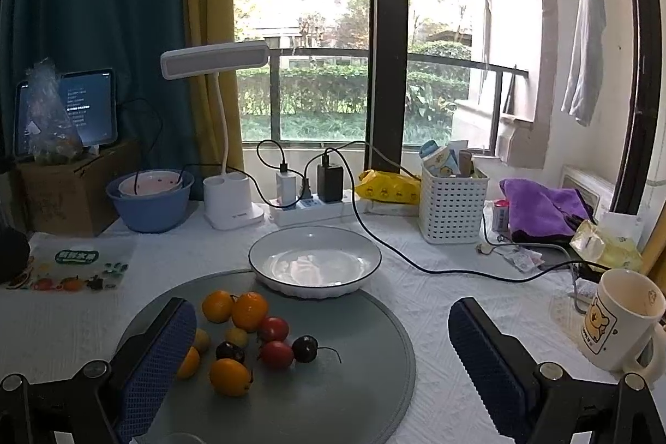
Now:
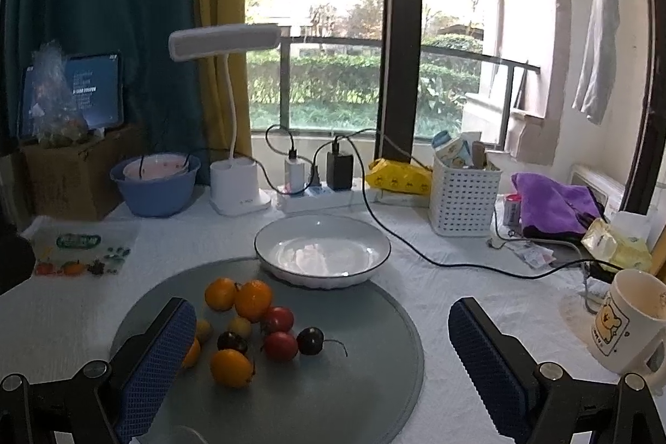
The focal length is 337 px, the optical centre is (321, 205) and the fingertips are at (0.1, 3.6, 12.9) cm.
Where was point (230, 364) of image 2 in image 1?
[228, 372]
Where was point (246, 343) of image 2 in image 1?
[244, 352]
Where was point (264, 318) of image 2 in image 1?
[260, 328]
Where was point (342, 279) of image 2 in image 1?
[335, 288]
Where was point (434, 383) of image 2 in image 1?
[426, 385]
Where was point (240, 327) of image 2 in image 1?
[237, 337]
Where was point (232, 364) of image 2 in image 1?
[230, 373]
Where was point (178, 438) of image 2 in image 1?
out of view
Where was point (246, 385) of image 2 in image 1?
[244, 393]
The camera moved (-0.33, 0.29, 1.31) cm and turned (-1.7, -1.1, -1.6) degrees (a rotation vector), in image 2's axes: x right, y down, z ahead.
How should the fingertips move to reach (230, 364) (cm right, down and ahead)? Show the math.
In image 1: (228, 372)
Lens distortion: too large to triangulate
Depth: about 24.8 cm
Right of the camera: about -7.5 cm
Down from the camera: about 13.1 cm
Offset = (right, down, depth) - fingertips = (-7.5, 13.1, 24.8) - (0.1, 3.6, 12.9) = (-7.6, 9.5, 11.9) cm
Would the fingertips close on that exact spot? no
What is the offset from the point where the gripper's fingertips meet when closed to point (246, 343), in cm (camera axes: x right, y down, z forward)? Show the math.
In image 1: (244, 352)
Lens distortion: too large to triangulate
Depth: about 29.1 cm
Right of the camera: about -6.9 cm
Down from the camera: about 12.9 cm
Offset = (right, down, depth) - fingertips = (-6.9, 12.9, 29.1) - (0.1, 3.6, 12.9) = (-7.0, 9.3, 16.2) cm
Would the fingertips close on that exact spot? no
